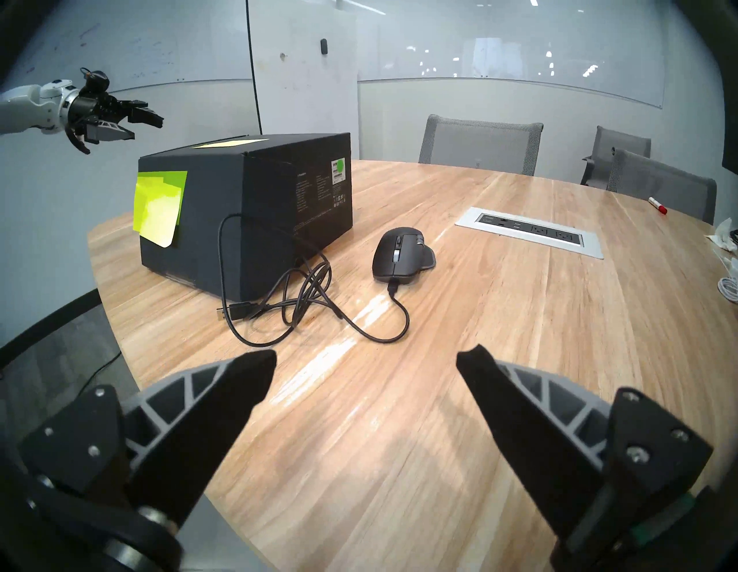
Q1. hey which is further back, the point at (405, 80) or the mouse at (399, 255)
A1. It's the point at (405, 80).

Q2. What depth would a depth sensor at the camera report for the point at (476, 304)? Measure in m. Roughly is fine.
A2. The point at (476, 304) sits about 0.3 metres away.

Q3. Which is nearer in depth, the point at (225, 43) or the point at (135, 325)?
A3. The point at (135, 325) is closer.

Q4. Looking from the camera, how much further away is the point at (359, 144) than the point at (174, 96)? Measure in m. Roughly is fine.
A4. Depth difference is 1.3 metres.

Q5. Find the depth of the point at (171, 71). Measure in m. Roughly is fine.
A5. About 1.5 metres.

